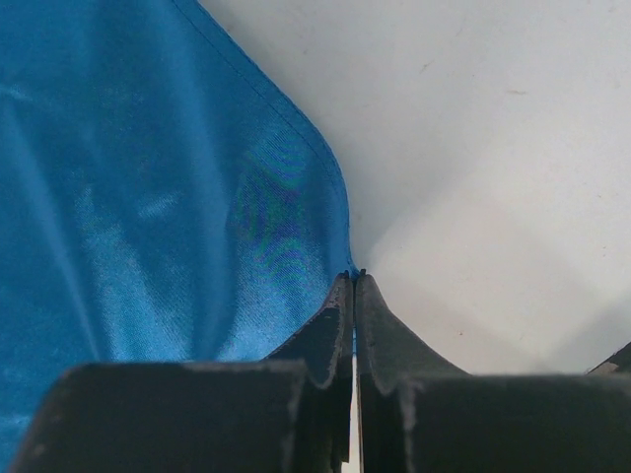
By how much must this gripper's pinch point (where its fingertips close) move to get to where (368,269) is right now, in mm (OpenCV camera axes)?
(7, -4, 16)

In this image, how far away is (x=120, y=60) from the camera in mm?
149

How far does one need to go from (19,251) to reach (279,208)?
0.122 metres

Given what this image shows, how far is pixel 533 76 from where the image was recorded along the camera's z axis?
124 mm

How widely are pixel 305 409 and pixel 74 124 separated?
16.3 cm

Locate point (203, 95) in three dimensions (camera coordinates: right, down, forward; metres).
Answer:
(-0.037, -0.048, 0.147)

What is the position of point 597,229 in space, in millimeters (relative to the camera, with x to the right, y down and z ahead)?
(99, -3, 139)

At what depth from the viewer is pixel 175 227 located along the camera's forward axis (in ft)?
0.575

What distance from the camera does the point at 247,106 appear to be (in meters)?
0.146

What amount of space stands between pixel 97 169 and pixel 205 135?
0.049m

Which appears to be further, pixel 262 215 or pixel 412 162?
pixel 262 215

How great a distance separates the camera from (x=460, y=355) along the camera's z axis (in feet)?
0.568

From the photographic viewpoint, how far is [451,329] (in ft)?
0.553

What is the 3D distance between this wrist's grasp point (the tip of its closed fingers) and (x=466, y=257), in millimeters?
44

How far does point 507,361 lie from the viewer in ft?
0.557

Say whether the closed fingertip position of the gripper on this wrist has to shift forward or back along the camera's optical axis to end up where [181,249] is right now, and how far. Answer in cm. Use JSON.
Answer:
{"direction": "forward", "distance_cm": 3.1}

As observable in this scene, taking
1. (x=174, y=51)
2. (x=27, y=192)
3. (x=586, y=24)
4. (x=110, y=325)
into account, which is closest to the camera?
(x=586, y=24)

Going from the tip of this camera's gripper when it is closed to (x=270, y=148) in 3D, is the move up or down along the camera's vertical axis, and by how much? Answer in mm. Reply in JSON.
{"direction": "up", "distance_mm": 48}

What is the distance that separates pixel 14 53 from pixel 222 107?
2.92 inches

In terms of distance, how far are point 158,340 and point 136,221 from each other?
5.8 centimetres

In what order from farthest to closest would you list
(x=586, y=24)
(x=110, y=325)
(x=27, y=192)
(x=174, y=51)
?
(x=110, y=325) → (x=27, y=192) → (x=174, y=51) → (x=586, y=24)

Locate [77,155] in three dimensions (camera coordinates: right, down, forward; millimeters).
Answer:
(-89, -31, 170)

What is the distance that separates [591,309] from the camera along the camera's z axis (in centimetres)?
15.2

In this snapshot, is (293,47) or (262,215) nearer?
(293,47)

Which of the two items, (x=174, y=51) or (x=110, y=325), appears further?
(x=110, y=325)

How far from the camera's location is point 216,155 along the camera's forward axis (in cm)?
15.6

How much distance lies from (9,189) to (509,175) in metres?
0.194
